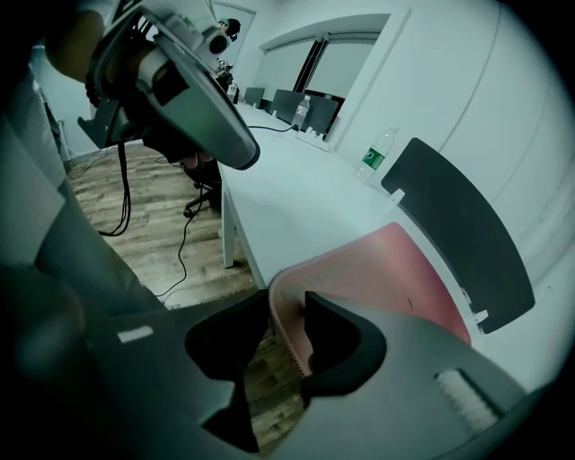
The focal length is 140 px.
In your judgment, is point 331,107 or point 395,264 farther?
point 331,107

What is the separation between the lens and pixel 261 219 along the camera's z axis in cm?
16.0

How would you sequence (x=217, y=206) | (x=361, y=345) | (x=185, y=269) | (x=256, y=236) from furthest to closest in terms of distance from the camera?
(x=217, y=206) → (x=185, y=269) → (x=256, y=236) → (x=361, y=345)

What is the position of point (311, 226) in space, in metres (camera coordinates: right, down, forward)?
(0.031, 0.000, 0.183)

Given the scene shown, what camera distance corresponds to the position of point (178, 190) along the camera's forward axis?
1099 millimetres

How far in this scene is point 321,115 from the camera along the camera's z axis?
64.6cm

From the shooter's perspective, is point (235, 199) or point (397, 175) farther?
point (397, 175)

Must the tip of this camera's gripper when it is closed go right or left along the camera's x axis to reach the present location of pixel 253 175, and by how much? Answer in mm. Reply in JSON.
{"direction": "left", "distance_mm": 52}

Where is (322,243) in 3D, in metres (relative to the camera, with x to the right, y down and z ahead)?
(0.044, 0.021, 0.170)

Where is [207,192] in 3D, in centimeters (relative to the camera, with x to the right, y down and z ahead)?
(-67.7, -28.6, 101.8)

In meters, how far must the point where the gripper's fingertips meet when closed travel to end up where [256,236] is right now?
0.061

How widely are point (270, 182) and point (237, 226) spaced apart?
106 millimetres

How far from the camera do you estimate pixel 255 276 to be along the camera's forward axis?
5.00 inches

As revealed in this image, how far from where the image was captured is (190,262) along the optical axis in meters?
0.762

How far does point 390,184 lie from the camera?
1.504ft

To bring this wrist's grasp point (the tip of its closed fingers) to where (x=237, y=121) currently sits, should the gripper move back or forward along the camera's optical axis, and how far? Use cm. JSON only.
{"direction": "back", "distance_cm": 3.2}

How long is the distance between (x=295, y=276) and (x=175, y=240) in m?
1.069

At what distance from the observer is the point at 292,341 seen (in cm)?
8.4

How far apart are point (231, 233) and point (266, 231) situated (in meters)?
0.510

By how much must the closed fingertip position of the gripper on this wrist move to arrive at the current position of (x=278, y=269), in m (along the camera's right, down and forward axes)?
(-0.003, -0.012, 0.019)

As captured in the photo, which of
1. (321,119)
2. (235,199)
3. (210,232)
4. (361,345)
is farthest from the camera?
(210,232)

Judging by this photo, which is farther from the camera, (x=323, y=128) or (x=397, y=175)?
(x=323, y=128)

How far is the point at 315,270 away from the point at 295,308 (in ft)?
0.153

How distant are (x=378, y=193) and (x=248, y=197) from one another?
1.569 feet

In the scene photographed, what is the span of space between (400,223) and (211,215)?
123.0 cm

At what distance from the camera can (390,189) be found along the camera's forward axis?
46.2cm

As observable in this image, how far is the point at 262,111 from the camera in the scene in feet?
3.634
